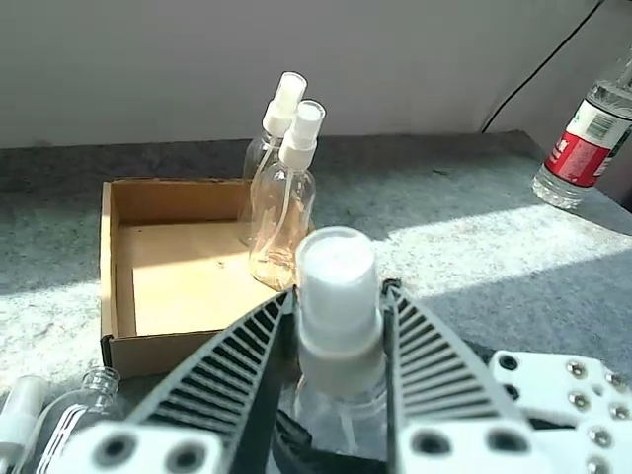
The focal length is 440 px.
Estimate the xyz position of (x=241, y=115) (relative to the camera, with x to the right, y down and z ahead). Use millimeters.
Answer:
(-83, -136, 499)

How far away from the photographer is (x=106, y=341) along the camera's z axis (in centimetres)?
24.6

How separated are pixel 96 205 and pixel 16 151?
11.1 centimetres

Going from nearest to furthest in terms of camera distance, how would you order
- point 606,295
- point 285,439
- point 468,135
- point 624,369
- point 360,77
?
point 285,439
point 624,369
point 606,295
point 360,77
point 468,135

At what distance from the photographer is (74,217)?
0.366 metres

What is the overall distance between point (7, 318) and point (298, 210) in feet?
0.666

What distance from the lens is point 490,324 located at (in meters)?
0.376

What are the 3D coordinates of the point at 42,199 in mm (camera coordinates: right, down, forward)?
(-228, -31, 374)

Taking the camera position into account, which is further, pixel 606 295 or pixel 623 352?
pixel 606 295

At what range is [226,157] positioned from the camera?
48.6 cm

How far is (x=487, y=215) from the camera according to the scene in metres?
0.510

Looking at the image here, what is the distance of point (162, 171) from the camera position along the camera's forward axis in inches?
17.40

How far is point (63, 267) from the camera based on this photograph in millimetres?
326

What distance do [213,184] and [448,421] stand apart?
0.325m

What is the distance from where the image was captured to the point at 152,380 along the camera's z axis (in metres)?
0.274

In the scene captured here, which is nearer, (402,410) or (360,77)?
(402,410)

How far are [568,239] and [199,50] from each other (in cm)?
44.5
